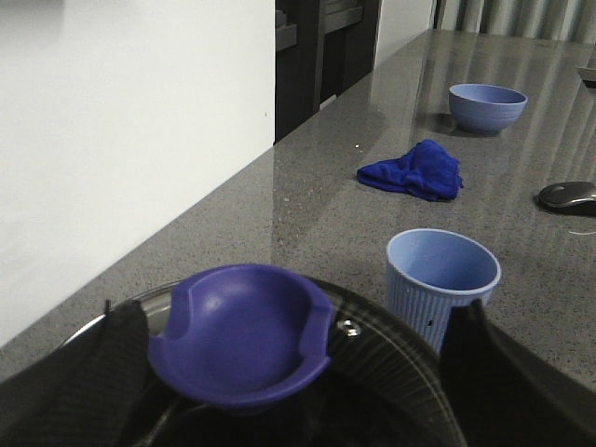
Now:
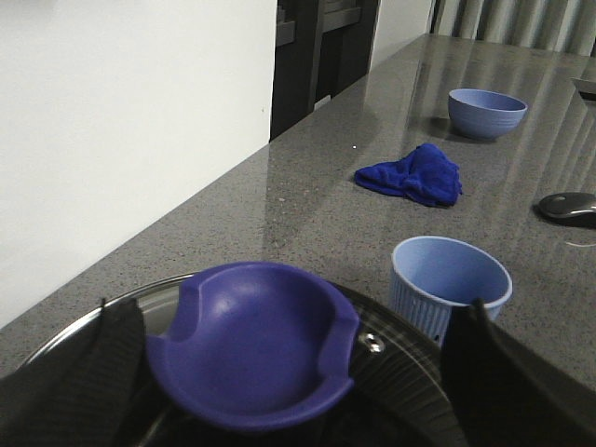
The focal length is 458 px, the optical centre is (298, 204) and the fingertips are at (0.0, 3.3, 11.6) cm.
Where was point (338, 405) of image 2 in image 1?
[318, 380]
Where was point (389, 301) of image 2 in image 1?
[386, 291]
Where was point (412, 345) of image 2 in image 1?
[387, 328]
